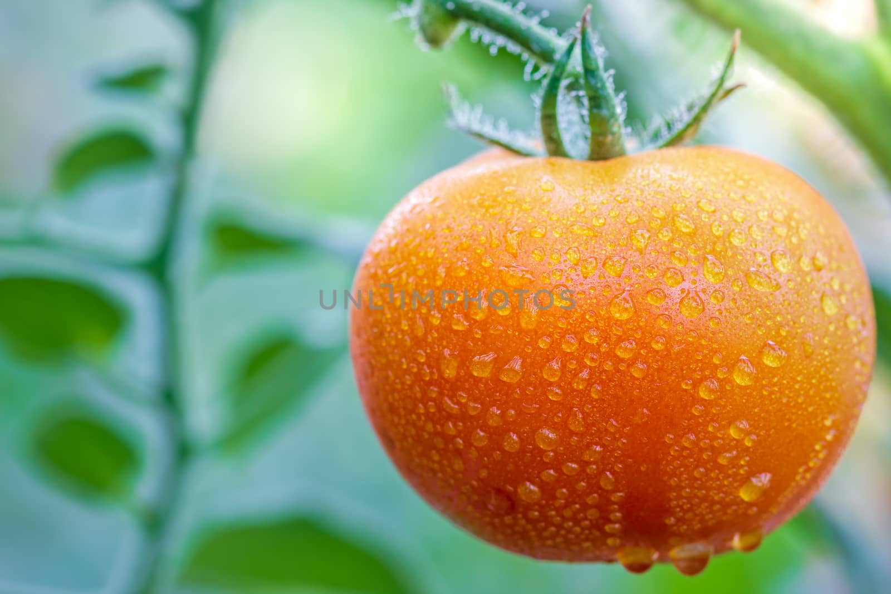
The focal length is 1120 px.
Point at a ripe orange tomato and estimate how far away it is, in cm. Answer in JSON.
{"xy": [617, 350], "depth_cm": 14.2}
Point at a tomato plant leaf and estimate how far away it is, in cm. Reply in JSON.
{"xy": [273, 384], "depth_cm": 26.5}
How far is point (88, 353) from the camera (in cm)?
27.4
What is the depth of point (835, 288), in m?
0.152
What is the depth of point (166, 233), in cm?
25.3
